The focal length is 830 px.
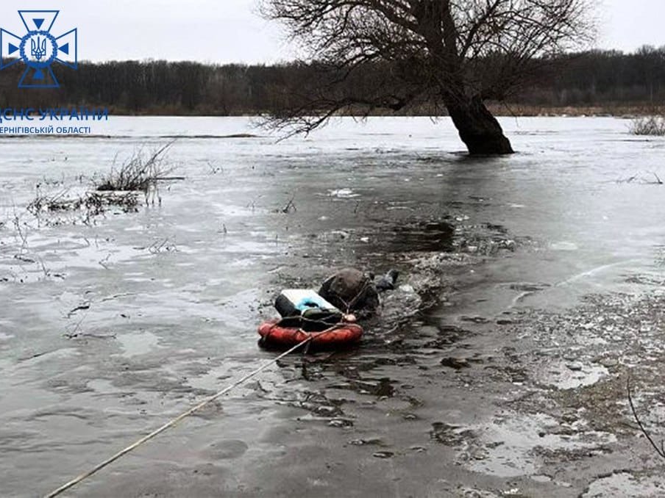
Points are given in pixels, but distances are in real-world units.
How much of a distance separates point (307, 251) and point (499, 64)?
16.3 m

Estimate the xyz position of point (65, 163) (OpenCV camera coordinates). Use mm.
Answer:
(-7906, -2534, 24452)

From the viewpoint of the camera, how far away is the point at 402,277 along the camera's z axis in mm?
8694

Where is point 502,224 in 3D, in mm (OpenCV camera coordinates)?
(2542, -369, 12386)

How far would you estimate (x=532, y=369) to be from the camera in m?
5.76

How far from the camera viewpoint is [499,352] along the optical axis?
6138 millimetres

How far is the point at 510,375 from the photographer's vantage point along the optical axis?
5.64 metres

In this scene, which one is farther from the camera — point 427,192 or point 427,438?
point 427,192

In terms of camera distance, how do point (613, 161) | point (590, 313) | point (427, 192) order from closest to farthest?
point (590, 313), point (427, 192), point (613, 161)

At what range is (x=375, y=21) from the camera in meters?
24.1

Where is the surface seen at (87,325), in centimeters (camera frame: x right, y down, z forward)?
(-206, 65, 694)

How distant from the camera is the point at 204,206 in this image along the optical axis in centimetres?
1447

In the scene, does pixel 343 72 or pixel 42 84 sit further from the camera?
pixel 42 84

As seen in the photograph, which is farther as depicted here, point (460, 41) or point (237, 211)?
point (460, 41)

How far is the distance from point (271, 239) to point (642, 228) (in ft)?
17.3

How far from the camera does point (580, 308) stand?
24.2 ft

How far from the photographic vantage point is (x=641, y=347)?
618 cm

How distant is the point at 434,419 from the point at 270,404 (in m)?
1.03

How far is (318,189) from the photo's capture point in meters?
17.3

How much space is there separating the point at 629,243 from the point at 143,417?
24.8ft

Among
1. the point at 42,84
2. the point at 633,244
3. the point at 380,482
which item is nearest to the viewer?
the point at 380,482

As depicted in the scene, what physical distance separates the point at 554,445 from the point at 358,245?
6.28 metres

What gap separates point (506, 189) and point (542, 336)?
10.7 m
